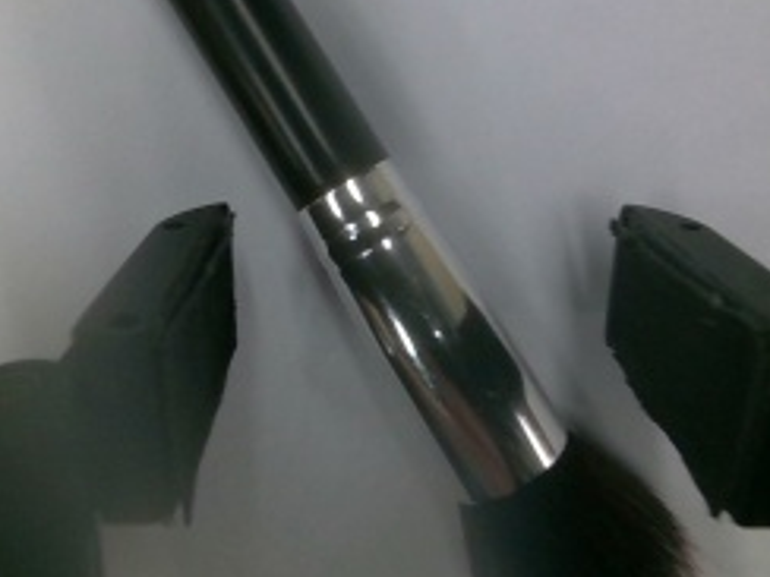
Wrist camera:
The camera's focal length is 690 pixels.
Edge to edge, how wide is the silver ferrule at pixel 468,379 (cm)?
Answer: It measures about 1.6 cm.
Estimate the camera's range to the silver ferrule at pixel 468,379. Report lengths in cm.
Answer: 10.2 cm, roughly.
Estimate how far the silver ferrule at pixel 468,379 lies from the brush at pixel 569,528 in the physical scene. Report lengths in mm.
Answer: Approximately 25 mm.
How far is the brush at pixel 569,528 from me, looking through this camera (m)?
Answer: That's 0.099 m.
